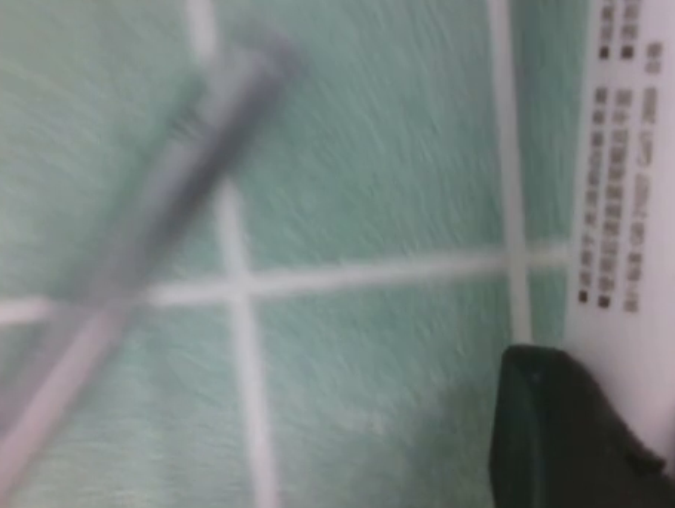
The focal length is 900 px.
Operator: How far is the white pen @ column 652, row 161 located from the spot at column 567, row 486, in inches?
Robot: Looks like 1.6 inches.
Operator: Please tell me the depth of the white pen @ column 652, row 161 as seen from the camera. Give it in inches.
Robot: It's roughly 4.1 inches from the lens.
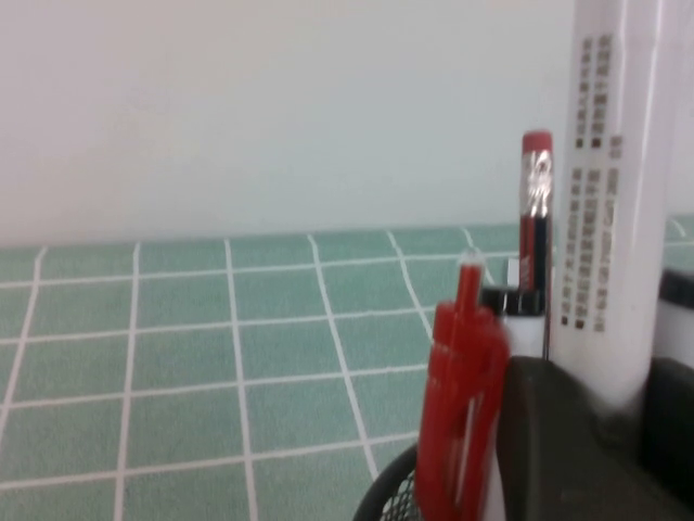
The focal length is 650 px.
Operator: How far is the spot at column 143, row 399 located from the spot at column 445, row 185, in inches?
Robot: Looks like 9.5 inches.
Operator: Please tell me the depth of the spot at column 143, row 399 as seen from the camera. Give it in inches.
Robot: It's roughly 11.7 inches from the lens.
